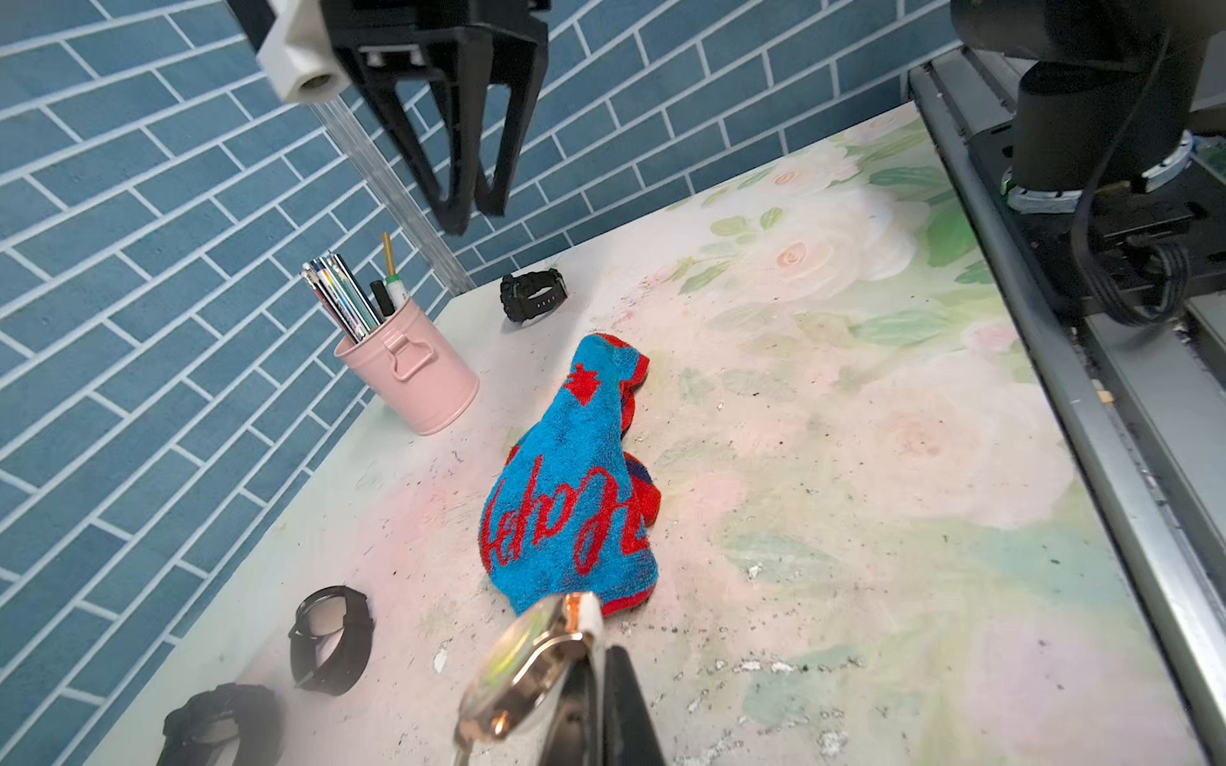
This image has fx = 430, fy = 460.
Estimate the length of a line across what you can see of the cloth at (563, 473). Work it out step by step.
Real size ≈ 8.7 cm
Edge pixels: (501, 473), (649, 475)
Apparent size = √((649 - 501)² + (475 - 473)²) = 148 px
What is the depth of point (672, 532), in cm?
23.5
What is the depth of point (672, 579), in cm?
21.7
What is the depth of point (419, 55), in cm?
17.3
